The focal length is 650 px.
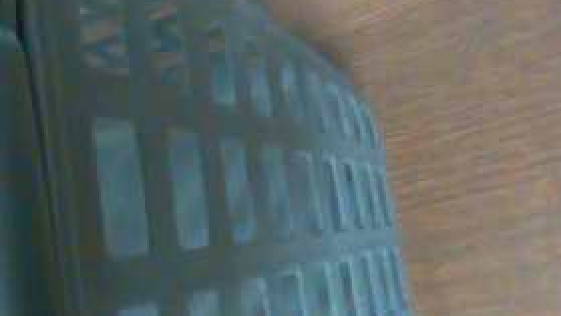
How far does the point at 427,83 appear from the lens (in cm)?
33.5

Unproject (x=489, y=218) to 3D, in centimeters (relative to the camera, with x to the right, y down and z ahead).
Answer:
(10.2, 2.9, 31.6)

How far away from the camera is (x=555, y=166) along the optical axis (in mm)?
303

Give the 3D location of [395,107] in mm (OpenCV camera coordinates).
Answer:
(60, -26, 343)

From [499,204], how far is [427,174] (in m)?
0.039

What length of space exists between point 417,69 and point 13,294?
0.284 meters

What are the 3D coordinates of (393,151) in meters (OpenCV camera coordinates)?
(0.059, -0.003, 0.342)

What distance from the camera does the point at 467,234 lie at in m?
0.321

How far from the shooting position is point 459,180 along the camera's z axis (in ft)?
1.064

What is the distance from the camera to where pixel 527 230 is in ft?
1.010

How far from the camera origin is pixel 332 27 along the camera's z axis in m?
0.362

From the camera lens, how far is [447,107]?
0.329 meters

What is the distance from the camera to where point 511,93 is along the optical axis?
1.031ft

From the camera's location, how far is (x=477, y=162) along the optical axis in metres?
0.320
